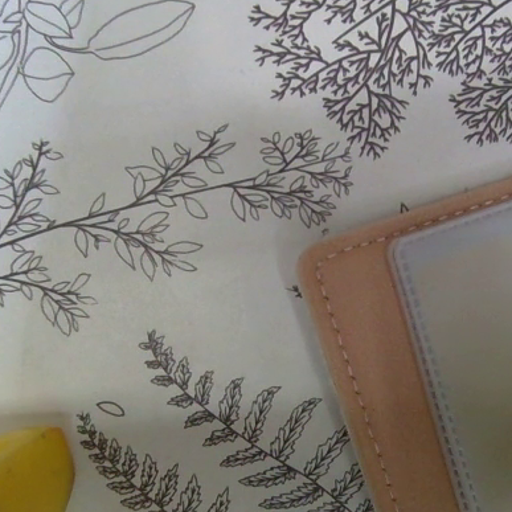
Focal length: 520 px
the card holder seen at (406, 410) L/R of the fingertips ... right
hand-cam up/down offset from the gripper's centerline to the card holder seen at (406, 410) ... up by 0.1 inches
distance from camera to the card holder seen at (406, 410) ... 3.9 inches
